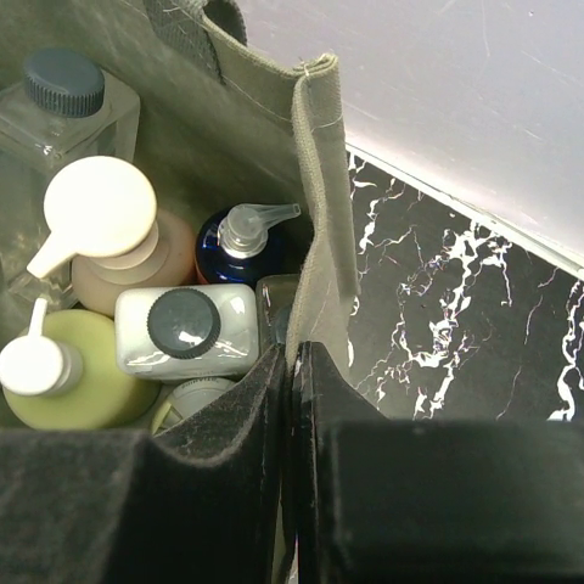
- the tan pump bottle at [112, 250] z-depth (inches): 8.4
- the dark blue bottle at [228, 250] width, estimated (inches): 2.0
- the yellow-green pump bottle at [77, 365] depth value (inches): 10.2
- lens-to-dark blue bottle at [228, 250] distance (inches): 10.6
